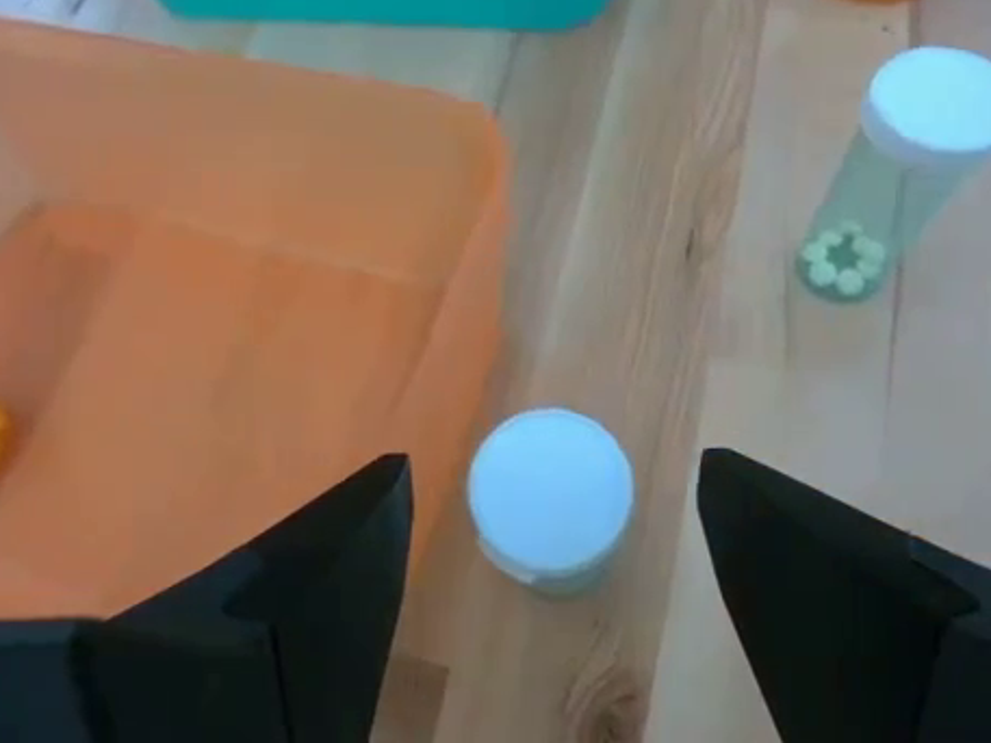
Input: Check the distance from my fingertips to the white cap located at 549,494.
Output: 0.2 cm
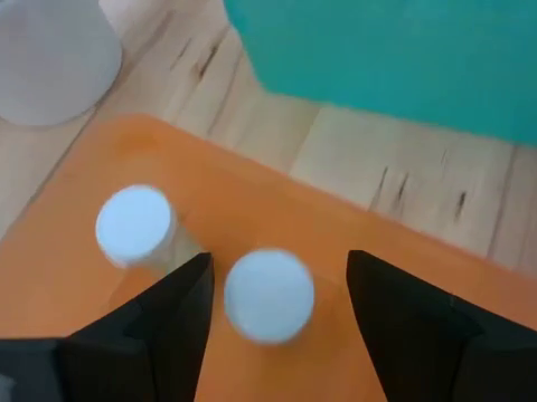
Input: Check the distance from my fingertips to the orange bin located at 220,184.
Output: 9.1 cm
